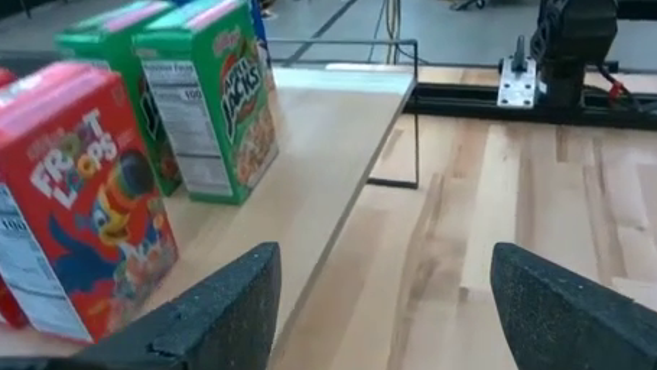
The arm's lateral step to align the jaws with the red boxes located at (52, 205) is 5.2 inches left.
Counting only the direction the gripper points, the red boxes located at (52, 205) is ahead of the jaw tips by 3.2 inches.
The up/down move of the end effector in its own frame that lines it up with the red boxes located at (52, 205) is 0.8 inches down.
